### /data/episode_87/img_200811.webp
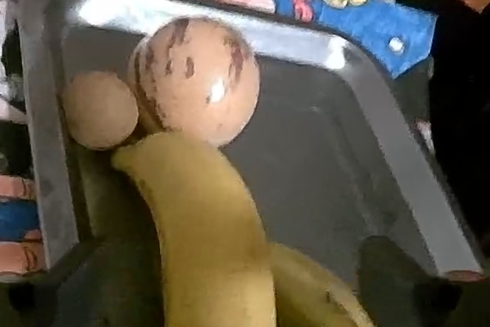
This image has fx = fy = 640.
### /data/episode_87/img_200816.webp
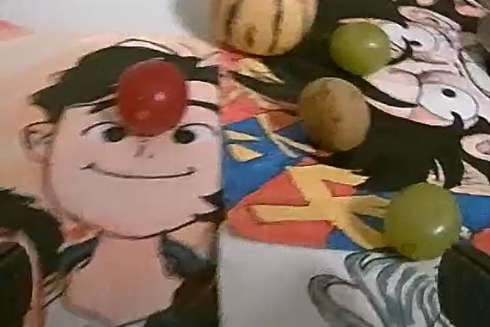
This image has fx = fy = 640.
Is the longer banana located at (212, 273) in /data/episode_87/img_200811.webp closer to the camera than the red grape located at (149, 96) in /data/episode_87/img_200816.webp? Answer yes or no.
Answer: yes
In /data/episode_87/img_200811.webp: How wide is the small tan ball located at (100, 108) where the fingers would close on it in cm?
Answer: about 2.6 cm
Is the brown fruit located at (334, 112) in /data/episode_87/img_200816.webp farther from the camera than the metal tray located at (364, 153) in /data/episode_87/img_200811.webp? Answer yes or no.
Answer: no
